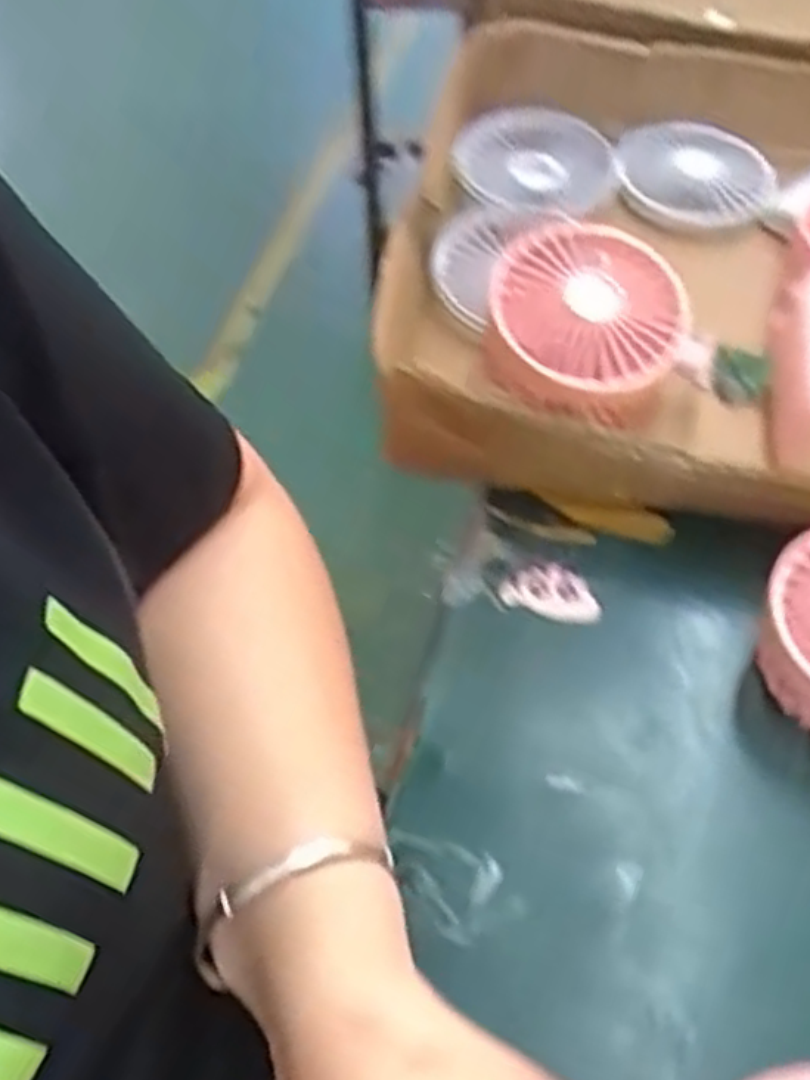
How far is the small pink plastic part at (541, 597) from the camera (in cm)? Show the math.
Endpoints: (497, 583), (601, 616)
Physical size: about 4.6 cm
Size in pixels = sqrt((601 - 497)^2 + (616 - 583)^2) = 109 px
Focal length: about 960 px
Depth = focal length * physical size / size in pixels = 960 * 4.6 / 109 = 40.5 cm
